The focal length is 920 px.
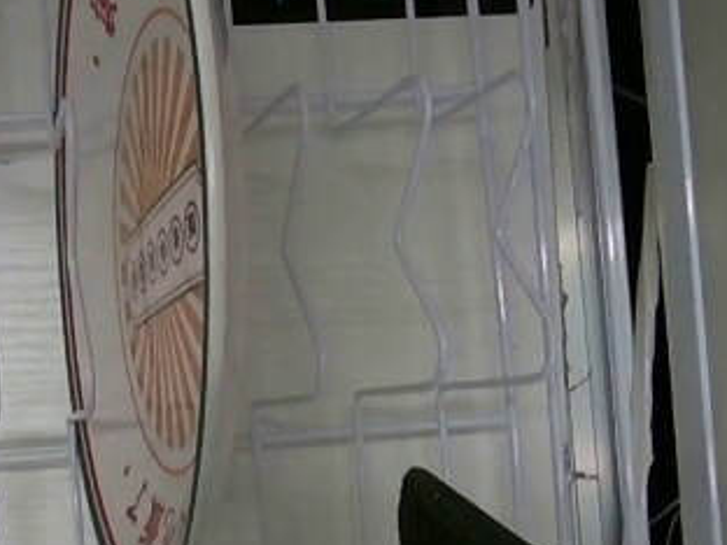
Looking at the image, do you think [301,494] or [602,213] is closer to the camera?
[301,494]

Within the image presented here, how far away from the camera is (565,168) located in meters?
0.343

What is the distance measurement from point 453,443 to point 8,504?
0.517 ft

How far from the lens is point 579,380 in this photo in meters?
0.335

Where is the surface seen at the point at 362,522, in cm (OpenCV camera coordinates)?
(0.0, 8.8, 31.6)

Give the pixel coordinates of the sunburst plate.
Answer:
(152, 255)

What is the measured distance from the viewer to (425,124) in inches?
13.12

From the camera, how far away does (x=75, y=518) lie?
297mm

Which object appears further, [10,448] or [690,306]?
[690,306]

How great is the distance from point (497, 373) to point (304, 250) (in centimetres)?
8.1

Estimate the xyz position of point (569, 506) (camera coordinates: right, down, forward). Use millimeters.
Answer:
(73, 83, 329)

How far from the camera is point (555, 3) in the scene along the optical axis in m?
0.349

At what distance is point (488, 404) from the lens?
329 millimetres

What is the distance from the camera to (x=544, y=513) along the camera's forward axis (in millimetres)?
328

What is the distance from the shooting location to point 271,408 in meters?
0.316

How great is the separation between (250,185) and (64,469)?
0.119 m

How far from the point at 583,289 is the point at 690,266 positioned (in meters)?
0.035

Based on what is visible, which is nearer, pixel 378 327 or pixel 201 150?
pixel 201 150
